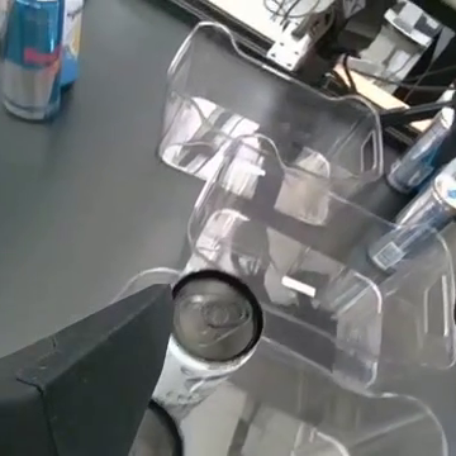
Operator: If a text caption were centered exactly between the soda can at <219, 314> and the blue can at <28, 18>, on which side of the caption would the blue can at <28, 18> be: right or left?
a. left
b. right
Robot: a.
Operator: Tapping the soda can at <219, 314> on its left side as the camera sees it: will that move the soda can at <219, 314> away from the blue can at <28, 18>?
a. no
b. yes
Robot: b.
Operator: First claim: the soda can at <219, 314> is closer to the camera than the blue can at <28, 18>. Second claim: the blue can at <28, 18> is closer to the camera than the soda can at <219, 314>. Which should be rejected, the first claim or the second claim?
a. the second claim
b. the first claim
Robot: a.
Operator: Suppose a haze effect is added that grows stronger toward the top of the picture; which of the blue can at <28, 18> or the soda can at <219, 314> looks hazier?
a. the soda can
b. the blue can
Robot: b.
